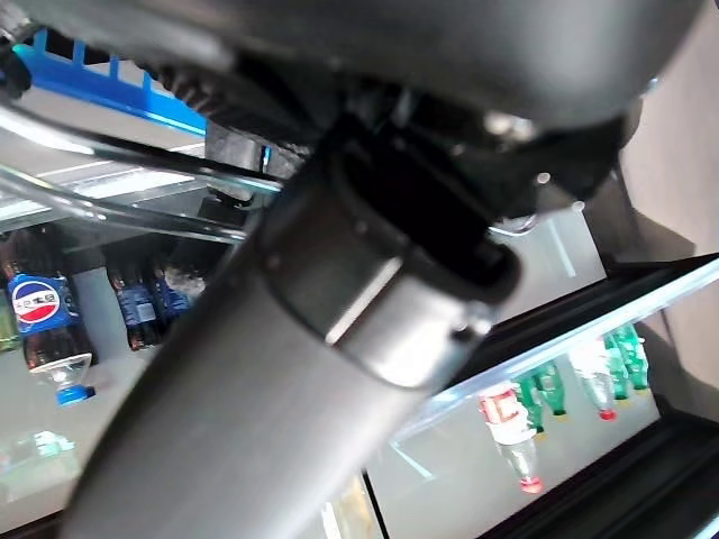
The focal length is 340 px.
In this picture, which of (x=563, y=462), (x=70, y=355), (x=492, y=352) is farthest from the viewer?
(x=563, y=462)

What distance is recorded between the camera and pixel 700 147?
34.35 inches

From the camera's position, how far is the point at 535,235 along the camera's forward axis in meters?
0.907

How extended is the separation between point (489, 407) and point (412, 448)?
0.763 feet

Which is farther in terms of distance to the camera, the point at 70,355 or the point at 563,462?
the point at 563,462

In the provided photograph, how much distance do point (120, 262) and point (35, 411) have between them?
309 mm

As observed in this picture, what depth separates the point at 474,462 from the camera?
2.523ft

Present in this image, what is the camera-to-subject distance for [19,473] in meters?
0.578

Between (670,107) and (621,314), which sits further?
(670,107)

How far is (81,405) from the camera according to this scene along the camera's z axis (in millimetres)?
615

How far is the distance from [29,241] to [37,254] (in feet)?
0.057

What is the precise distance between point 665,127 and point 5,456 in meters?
1.678

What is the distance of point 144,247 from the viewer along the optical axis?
0.594 meters

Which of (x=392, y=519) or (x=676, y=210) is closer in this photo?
(x=392, y=519)

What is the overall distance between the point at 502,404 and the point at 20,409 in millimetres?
845

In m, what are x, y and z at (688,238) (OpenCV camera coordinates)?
(0.943, -0.153, 0.973)

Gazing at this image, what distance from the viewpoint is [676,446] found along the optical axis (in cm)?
82.1

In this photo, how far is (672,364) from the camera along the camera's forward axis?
102.3 centimetres

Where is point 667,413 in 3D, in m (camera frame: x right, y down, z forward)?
(0.838, 0.337, 0.927)

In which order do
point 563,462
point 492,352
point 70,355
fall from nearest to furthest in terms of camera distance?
point 70,355 < point 492,352 < point 563,462

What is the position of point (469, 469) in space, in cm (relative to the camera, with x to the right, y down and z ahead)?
(23.8, 40.1, 76.4)

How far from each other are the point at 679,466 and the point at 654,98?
3.122ft

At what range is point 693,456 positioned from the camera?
0.779m
